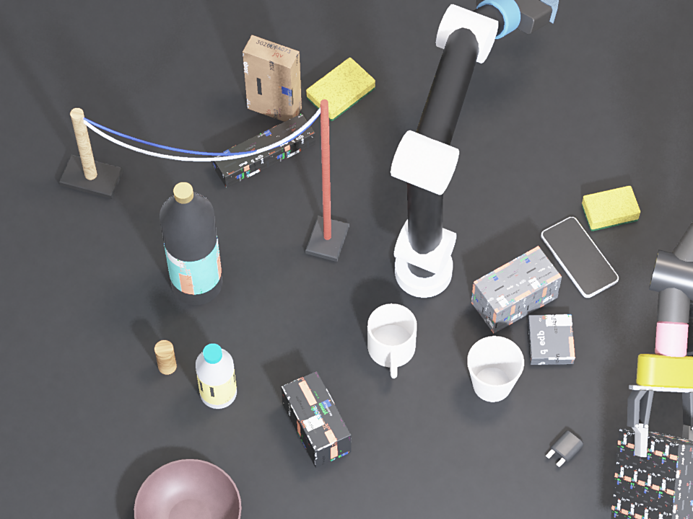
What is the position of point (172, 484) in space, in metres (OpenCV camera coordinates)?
(-0.281, 0.364, 3.143)

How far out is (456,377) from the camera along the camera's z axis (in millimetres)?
3251

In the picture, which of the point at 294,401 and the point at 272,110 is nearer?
the point at 294,401

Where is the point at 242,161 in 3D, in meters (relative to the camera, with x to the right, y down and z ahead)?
(-0.181, -0.172, 3.408)

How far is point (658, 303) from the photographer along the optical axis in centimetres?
290.2

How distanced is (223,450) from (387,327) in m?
0.350

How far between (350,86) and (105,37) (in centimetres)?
46.9

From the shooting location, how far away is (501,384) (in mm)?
3240

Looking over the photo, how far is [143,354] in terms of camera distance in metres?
3.272

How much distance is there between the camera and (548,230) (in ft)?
11.072

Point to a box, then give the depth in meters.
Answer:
(551,339), 3.254 meters

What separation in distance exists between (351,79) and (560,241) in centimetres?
48.5

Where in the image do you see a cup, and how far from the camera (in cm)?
[494,367], 325.3 cm

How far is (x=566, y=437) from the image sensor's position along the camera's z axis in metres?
3.177

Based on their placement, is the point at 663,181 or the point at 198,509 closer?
the point at 198,509

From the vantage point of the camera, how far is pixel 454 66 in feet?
10.219

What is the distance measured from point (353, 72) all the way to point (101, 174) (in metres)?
0.489

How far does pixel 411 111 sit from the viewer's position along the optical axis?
3.501 meters

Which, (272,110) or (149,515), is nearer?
(149,515)
